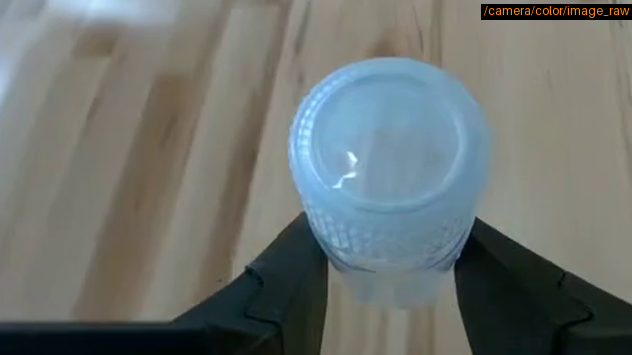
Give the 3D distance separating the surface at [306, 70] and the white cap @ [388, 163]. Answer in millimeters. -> Around 187 millimetres.
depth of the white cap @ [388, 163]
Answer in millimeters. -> 74 millimetres, roughly.
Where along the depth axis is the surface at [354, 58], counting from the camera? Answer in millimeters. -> 243 millimetres or so.
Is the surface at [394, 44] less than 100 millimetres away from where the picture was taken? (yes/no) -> no
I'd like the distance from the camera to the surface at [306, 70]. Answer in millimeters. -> The depth is 251 millimetres.
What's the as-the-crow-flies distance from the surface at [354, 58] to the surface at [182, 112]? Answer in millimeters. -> Roughly 107 millimetres in a straight line.
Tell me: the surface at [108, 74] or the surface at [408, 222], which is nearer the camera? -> It's the surface at [408, 222].
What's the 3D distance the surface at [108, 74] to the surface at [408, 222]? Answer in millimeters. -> Close to 291 millimetres.
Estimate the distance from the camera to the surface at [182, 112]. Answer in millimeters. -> Roughly 271 millimetres.
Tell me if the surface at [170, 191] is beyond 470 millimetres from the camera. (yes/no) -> no
